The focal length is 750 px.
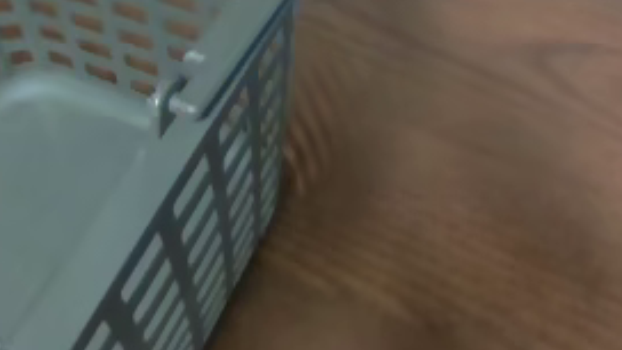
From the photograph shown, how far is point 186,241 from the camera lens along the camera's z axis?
12.03 inches

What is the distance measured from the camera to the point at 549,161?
21.21 inches

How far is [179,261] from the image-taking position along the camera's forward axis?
1.021ft

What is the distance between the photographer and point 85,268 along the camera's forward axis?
20.9cm

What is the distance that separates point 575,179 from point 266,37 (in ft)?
1.099

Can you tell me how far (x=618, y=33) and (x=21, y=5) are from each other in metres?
0.456

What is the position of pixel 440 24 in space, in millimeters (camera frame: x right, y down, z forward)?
(108, -126, 611)

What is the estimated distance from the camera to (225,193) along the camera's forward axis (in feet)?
1.106

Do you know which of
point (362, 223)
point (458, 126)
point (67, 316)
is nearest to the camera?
point (67, 316)

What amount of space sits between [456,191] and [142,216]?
34.4 cm

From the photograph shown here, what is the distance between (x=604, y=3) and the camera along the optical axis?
24.36 inches

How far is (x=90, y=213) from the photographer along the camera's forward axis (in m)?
0.503

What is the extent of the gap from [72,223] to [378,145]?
21.9 cm

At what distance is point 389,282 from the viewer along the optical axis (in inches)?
19.45

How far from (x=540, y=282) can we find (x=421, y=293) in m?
0.081

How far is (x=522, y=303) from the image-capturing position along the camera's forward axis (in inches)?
18.98

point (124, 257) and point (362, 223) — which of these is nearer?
point (124, 257)

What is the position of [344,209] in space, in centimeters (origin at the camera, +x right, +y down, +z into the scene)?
(2.4, 2.4, 52.4)

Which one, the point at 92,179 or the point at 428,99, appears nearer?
the point at 92,179

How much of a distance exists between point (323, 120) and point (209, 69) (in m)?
0.335

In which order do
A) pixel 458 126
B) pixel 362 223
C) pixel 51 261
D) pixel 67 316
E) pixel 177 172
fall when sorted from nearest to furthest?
pixel 67 316 → pixel 177 172 → pixel 51 261 → pixel 362 223 → pixel 458 126

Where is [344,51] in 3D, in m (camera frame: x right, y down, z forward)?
(0.028, -0.100, 0.599)

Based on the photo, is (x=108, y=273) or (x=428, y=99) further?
(x=428, y=99)
